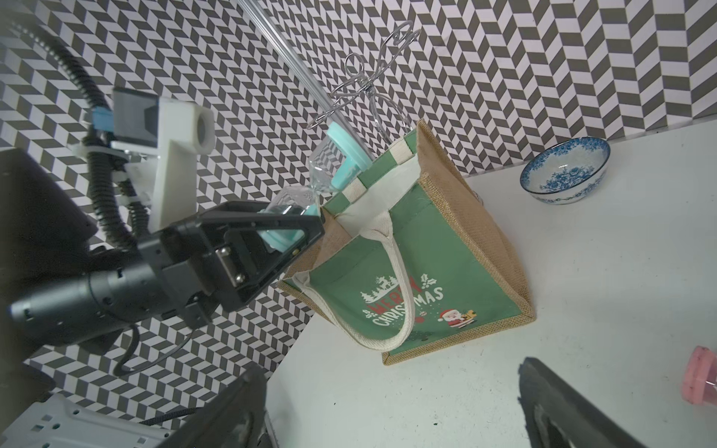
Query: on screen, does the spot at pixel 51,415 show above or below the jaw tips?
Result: Below
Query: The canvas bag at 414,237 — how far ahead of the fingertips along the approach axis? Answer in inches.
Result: 6.9
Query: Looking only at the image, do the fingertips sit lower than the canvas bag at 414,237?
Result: Yes
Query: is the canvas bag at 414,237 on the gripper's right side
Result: Yes
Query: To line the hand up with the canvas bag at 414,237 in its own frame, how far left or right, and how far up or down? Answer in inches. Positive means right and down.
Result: [1.5, 1.4]
